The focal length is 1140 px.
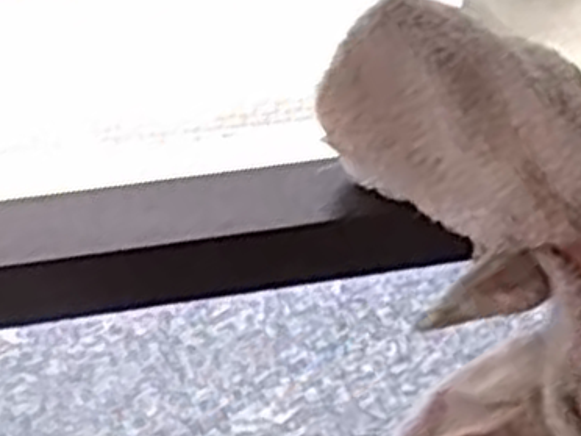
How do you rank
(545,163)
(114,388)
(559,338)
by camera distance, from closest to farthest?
(545,163) < (559,338) < (114,388)

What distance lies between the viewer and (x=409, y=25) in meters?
0.377

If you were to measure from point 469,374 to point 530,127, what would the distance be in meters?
0.141

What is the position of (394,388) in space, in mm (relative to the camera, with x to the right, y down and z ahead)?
(49, 81, 544)

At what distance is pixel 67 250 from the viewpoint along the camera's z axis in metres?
0.405

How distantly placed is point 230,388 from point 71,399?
0.075 metres

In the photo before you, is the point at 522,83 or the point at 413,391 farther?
the point at 413,391

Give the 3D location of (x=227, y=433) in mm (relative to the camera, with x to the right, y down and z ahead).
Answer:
(-29, 99, 521)

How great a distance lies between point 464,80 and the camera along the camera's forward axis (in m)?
0.375

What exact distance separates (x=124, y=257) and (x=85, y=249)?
1.4 centimetres

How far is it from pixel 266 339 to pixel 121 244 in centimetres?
17.3

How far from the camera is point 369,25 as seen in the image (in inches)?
14.90

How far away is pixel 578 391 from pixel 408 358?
15.6 centimetres

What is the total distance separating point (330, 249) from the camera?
0.422 meters

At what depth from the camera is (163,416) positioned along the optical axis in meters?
0.529

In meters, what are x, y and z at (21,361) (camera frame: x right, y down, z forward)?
(-0.131, 0.070, 0.553)

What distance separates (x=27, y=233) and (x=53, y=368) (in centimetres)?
15.9

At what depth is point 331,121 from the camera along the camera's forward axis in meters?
0.396

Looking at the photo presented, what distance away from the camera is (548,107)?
0.366 m

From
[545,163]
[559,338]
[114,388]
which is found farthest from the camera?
[114,388]

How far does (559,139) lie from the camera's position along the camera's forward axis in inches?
14.33

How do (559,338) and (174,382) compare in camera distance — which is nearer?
(559,338)

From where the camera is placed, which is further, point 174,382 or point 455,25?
point 174,382
